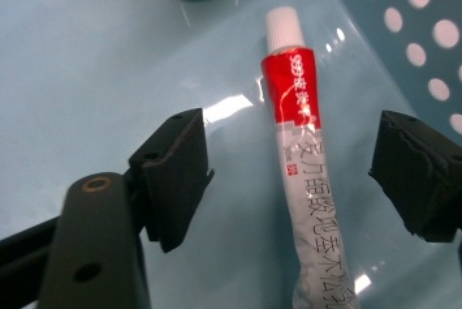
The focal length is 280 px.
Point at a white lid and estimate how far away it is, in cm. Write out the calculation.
Pixel: (284, 34)
Edges: (267, 31), (298, 25)
Size in the image = sqrt((298 - 267)^2 + (31 - 25)^2) = 32 px
Real size: about 1.2 cm
Depth = focal length * real size / size in the image = 280 * 1.2 / 32 = 10.5 cm
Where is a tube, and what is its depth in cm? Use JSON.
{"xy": [324, 295], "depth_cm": 9.6}
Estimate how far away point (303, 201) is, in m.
0.097
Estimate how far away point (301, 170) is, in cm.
9.7
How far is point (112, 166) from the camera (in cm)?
11.5
